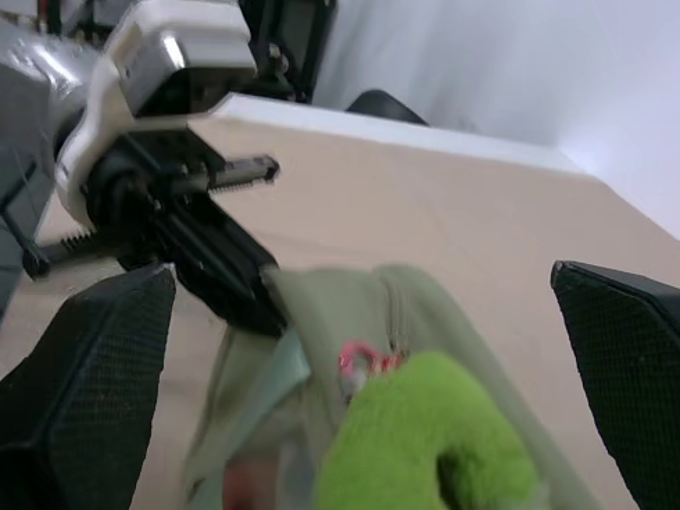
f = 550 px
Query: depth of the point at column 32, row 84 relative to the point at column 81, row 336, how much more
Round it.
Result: 16 cm.
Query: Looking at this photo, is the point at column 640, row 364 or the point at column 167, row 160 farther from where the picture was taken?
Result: The point at column 167, row 160.
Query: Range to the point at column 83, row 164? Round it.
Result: 21 cm.
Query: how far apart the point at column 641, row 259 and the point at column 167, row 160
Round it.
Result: 63 cm.
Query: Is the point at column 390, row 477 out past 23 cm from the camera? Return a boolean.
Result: False
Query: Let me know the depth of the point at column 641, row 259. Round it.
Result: 68 cm.
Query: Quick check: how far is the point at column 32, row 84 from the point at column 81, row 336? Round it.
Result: 21 cm.
